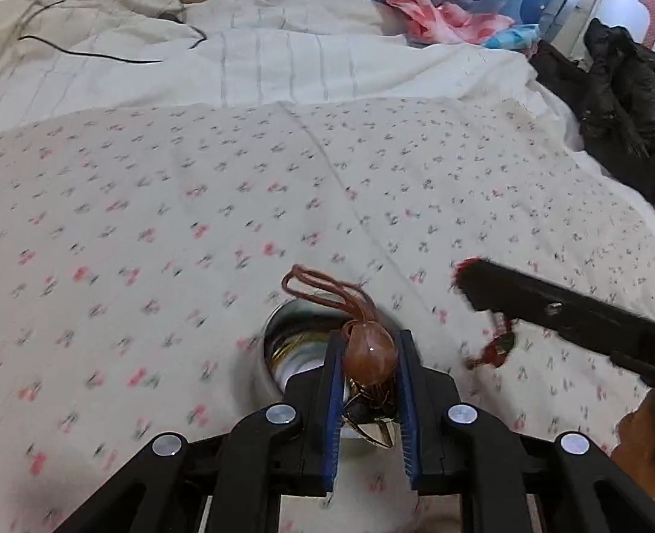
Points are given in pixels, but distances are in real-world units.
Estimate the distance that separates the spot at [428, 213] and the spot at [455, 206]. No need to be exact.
4 cm
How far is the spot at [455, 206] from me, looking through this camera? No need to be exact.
40 cm
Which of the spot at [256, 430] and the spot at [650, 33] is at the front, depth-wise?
The spot at [256, 430]
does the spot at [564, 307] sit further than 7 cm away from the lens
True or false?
True
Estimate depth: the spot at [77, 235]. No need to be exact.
25 cm
